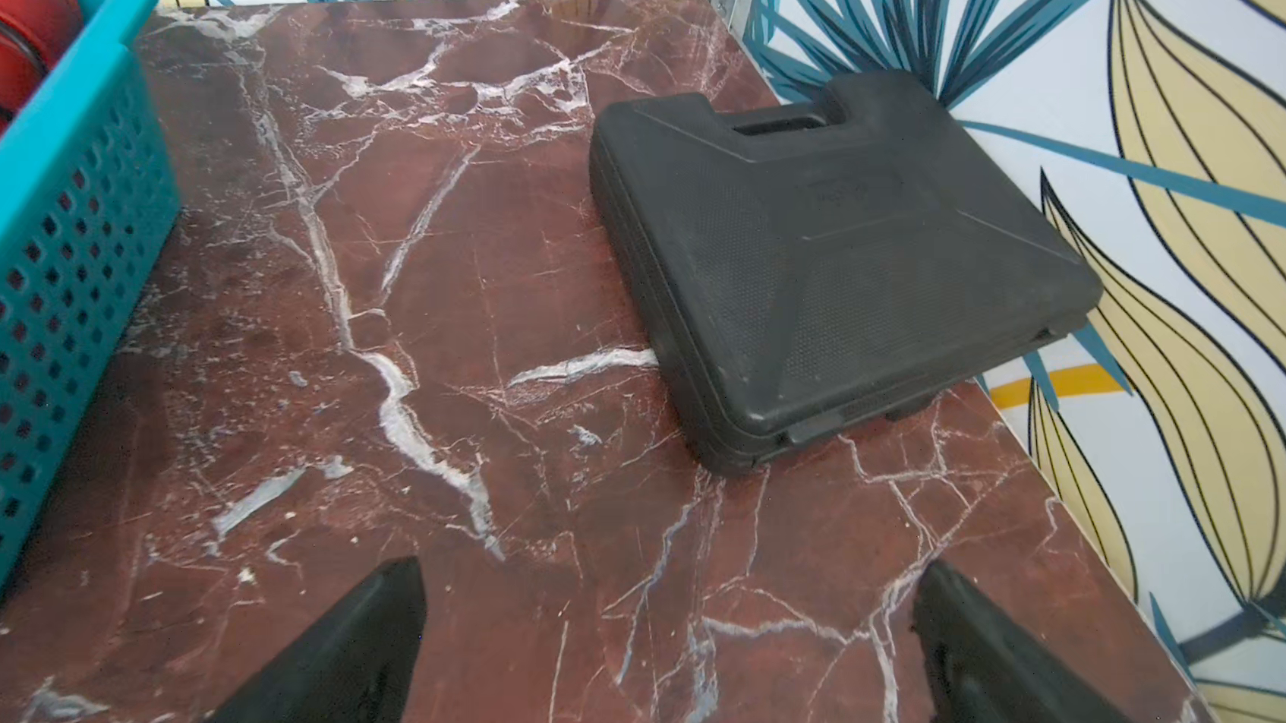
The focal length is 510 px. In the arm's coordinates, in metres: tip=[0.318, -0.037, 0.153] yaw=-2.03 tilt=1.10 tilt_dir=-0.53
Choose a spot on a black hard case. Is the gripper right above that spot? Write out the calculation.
Black hard case: pixel (843, 264)
Where the gripper would land: (610, 643)
Error right in the image ≈ 0.096 m
Error up in the image ≈ 0.140 m
Image right, in the arm's axes = (cos(yaw), sin(yaw)) = (cos(-2.03), sin(-2.03)) = (-0.443, -0.896)
Image up, in the arm's axes = (-sin(yaw), cos(yaw)) = (0.896, -0.443)
Move = error right × image right + error up × image up = 0.096 × (-0.443, -0.896) + 0.140 × (0.896, -0.443) = (0.083, -0.148) m
Goal = tip + move = (0.318, -0.037) + (0.083, -0.148) = (0.401, -0.185) m
Length of the move = √(0.083² + (-0.148)²) = 0.170 m
Lined up (within 0.02 m)? 0.170 ≥ 0.02, so no
